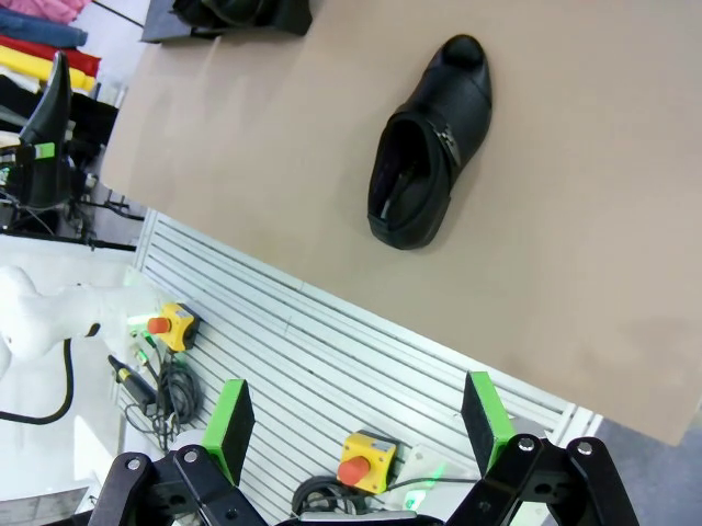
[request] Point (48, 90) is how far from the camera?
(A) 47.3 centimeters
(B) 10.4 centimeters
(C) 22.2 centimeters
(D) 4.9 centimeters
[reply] (A) 47.3 centimeters
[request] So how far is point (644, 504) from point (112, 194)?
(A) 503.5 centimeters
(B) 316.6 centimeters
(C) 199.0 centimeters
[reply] (B) 316.6 centimeters
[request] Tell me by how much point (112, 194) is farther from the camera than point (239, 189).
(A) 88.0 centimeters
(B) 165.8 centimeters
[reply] (B) 165.8 centimeters
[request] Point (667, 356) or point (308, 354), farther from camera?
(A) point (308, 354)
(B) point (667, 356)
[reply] (A) point (308, 354)
